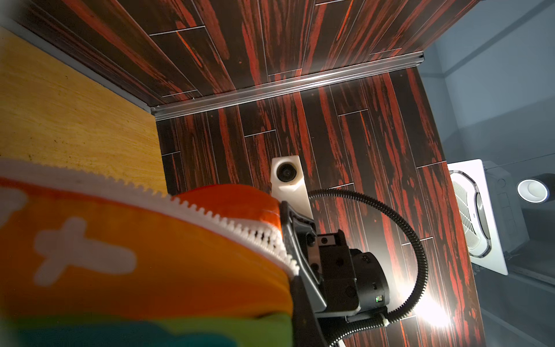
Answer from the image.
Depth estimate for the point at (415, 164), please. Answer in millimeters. Its depth is about 681mm.
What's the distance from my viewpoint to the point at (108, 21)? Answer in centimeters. 34.0cm.
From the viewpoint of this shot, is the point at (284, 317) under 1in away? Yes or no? no
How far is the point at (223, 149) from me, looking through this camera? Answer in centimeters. Its depth is about 66.9cm.
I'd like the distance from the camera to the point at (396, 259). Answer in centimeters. About 66.2cm from the camera.
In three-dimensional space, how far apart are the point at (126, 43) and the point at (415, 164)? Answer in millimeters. Around 852mm, point to point.
